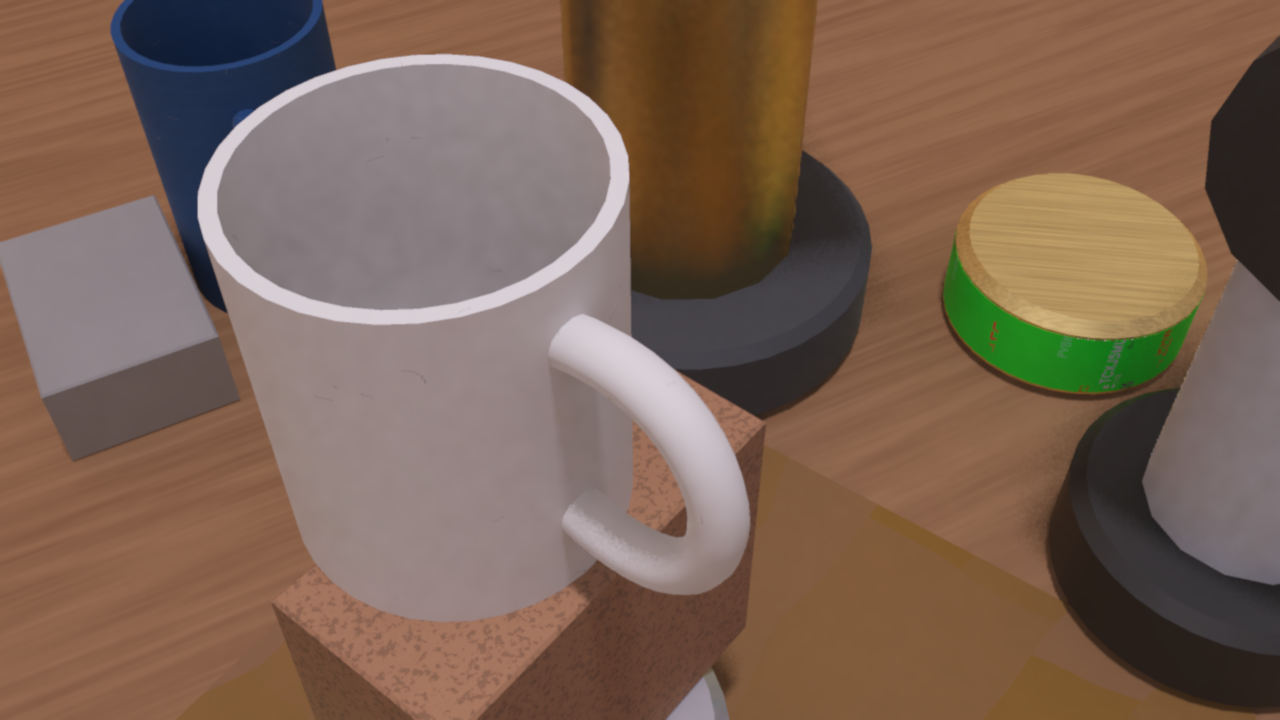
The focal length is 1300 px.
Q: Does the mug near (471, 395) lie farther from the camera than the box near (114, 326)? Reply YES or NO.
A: NO
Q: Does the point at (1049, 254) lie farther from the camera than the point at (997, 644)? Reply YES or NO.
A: YES
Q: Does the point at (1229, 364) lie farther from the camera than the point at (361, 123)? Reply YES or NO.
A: YES
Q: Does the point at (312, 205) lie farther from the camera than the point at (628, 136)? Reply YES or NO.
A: NO
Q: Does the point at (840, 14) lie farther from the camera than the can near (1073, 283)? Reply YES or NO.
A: YES
